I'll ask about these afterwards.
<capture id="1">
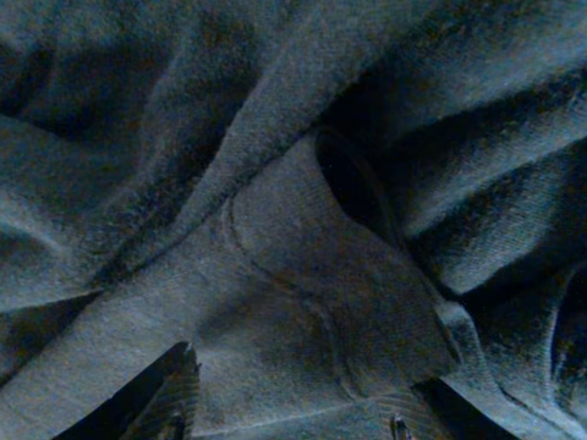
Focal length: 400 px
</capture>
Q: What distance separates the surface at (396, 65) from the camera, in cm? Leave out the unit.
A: 7.1
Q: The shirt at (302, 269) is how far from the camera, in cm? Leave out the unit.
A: 8.0
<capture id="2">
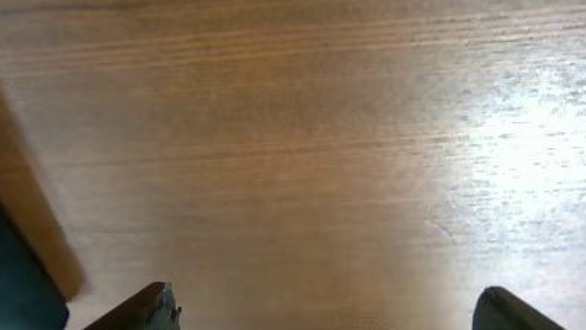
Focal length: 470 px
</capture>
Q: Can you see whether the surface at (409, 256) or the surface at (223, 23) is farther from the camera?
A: surface at (409, 256)
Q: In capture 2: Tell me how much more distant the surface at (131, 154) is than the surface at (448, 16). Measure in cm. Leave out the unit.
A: 4.3
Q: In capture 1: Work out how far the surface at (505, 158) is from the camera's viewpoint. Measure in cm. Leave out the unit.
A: 7.3
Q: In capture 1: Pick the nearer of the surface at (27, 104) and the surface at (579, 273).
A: surface at (579, 273)
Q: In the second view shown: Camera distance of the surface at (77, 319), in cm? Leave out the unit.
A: 28.0
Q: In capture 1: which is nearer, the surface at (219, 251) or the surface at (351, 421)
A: surface at (219, 251)
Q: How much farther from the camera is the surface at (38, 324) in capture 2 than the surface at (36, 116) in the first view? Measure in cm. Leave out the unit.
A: 15.7
